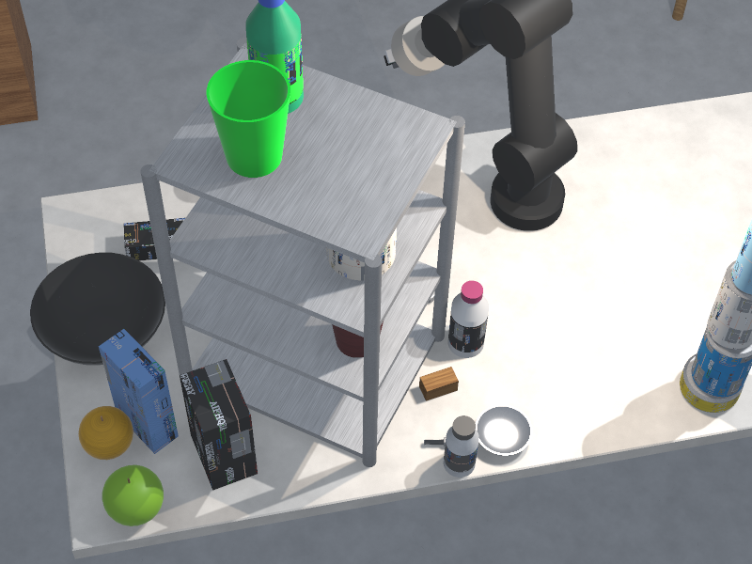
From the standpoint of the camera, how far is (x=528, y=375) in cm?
202.3

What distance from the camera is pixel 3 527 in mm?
2806

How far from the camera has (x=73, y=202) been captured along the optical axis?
2191 mm

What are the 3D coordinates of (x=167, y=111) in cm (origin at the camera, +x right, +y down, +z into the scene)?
(-50.2, -41.2, 343.9)

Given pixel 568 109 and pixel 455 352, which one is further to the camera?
pixel 568 109

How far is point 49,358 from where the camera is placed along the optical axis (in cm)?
303.2

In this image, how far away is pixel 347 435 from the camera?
6.402ft

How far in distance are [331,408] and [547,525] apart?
98.8cm

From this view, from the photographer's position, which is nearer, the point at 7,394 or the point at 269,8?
the point at 269,8

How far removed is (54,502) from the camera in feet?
9.315

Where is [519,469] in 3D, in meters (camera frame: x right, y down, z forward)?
(0.195, 0.255, 1.939)

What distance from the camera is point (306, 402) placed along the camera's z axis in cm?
198.0

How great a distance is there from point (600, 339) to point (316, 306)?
532mm

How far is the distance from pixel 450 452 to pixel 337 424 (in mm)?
172

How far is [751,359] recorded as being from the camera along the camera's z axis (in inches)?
74.62

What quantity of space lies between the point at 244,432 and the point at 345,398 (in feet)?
0.674

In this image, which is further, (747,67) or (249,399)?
(747,67)
